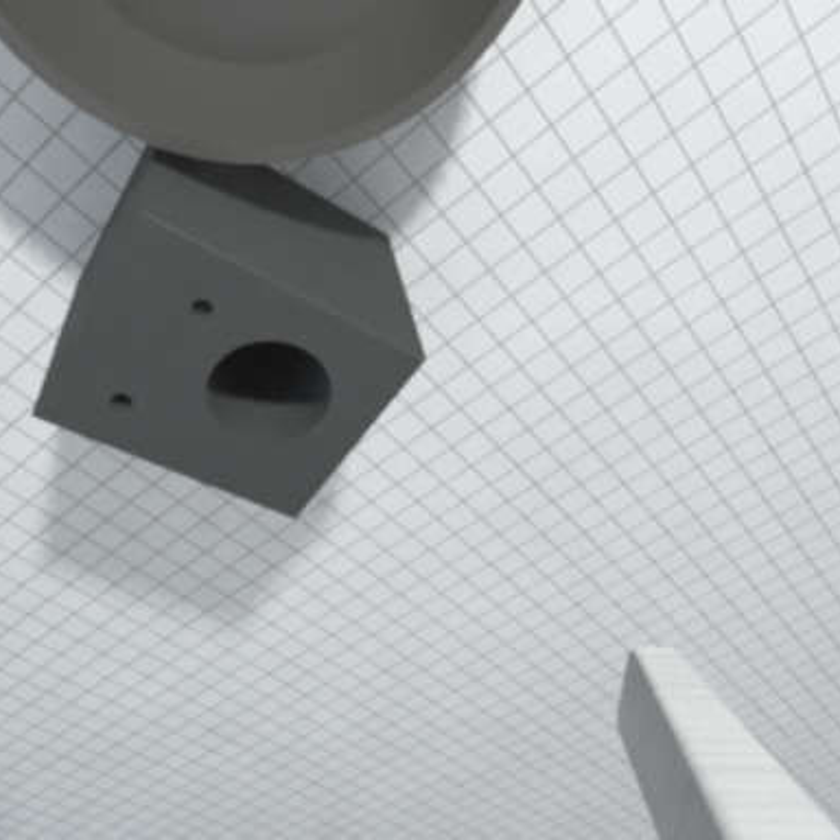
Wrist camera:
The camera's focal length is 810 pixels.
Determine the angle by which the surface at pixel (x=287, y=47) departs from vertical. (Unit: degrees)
90
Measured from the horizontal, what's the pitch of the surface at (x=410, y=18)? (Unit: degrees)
69
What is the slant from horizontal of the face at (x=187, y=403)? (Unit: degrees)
0
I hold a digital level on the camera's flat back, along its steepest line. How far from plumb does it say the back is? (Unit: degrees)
51
